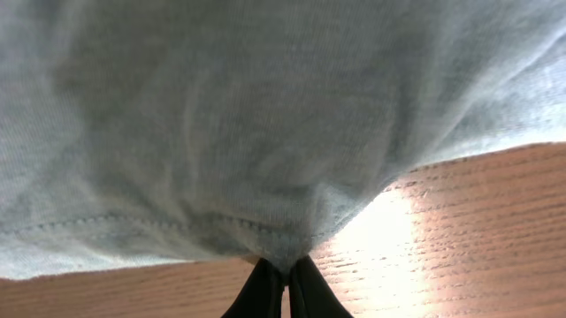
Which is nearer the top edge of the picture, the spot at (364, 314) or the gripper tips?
the gripper tips
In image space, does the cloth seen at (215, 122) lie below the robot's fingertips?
no
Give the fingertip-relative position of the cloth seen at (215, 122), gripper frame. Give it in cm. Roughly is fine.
2 cm left, 5 cm up and 0 cm back
